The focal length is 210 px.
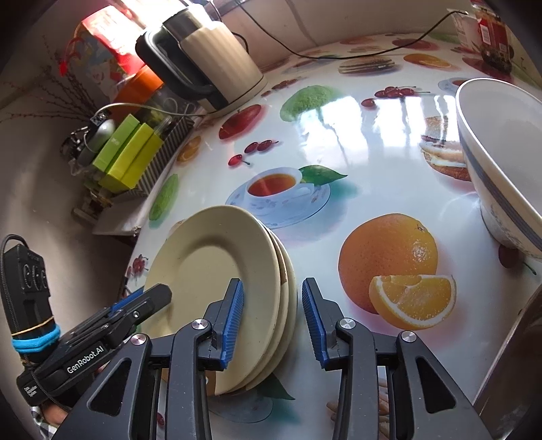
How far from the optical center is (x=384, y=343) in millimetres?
68

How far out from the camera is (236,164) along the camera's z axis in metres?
0.24

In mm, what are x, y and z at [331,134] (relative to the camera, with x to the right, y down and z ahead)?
(60, -94, 183)

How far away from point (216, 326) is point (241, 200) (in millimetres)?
143

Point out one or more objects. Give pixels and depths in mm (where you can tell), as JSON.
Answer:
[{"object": "blue band", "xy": [501, 200]}, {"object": "cream kettle", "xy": [206, 64], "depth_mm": 259}]

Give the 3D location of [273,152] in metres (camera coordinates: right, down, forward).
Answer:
(0.004, -0.083, 0.214)

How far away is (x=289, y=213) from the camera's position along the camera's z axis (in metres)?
0.17

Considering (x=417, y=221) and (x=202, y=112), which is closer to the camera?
(x=417, y=221)

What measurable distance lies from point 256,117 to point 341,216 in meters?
0.22

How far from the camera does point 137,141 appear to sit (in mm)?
369

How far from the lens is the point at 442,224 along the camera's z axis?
0.10 meters

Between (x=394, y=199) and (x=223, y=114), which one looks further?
(x=223, y=114)

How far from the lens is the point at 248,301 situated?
11.7 cm

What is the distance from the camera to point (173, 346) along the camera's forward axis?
0.206 feet

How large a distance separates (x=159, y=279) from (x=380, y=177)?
0.691 ft

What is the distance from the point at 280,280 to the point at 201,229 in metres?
0.09

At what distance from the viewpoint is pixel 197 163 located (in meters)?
0.30

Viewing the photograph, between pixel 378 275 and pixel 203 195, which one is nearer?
pixel 378 275
